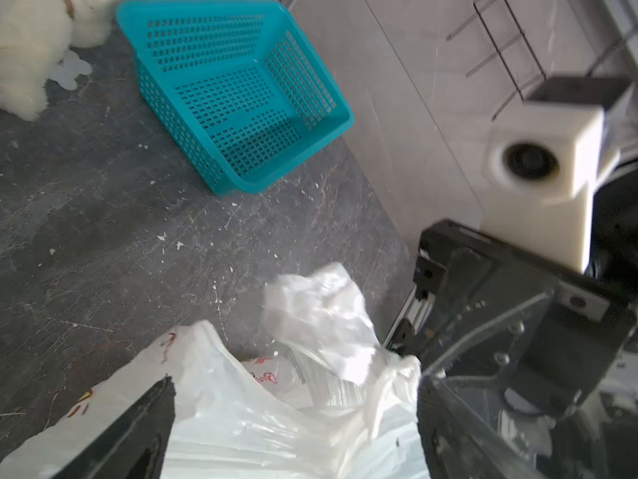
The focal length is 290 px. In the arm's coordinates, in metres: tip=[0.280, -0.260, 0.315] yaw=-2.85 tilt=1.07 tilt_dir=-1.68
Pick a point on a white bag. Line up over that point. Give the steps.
White bag: at (252, 451)
Going straight down, the gripper lands at: (225, 396)
Offset right in the picture ≈ 0.017 m
Offset up in the picture ≈ -0.022 m
Picture right, in the arm's axes = (cos(yaw), sin(yaw)) = (cos(-2.85), sin(-2.85)) = (-0.958, -0.287)
Picture up, in the arm's axes = (-sin(yaw), cos(yaw)) = (0.287, -0.958)
Move = offset right × picture right + offset up × picture up = 0.017 × (-0.958, -0.287) + (-0.022) × (0.287, -0.958) = (-0.023, 0.016) m
New position = tip + move = (0.280, -0.260) + (-0.023, 0.016) = (0.257, -0.244) m
Distance to move = √((-0.023)² + 0.016²) = 0.028 m
Lined up to begin with (within 0.02 m)? 0.028 ≥ 0.02, so no
